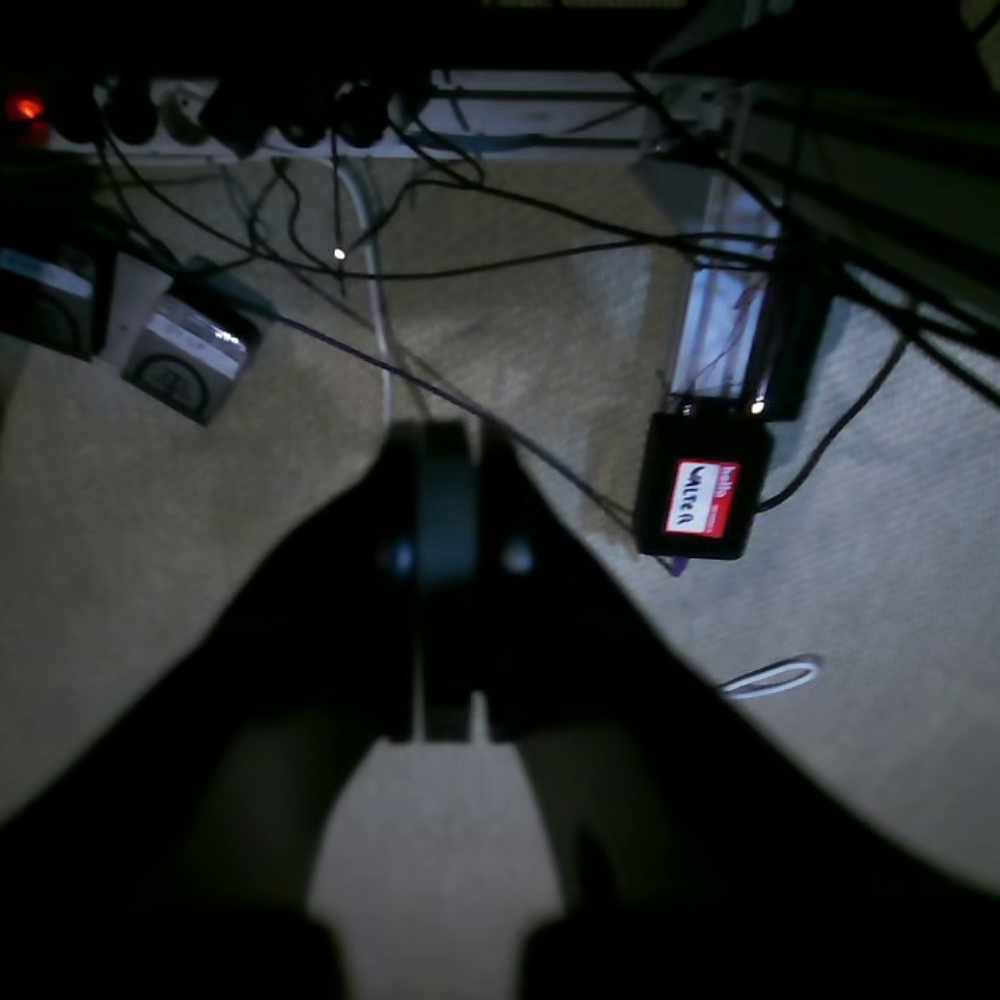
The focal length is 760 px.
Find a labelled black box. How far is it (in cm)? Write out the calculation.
Position in the image: (703, 488)
Edge pixels: (687, 555), (714, 412)
Span in pixels = √((714 - 687)² + (555 - 412)²) = 146 px
Real span ≈ 11.5 cm
Depth = focal length · real span / span in pixels = 760 · 11.5 / 146 = 59.9 cm
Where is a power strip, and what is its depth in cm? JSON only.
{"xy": [192, 115], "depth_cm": 47.8}
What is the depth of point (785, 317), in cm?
53.1
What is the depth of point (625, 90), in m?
0.459
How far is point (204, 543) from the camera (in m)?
0.754
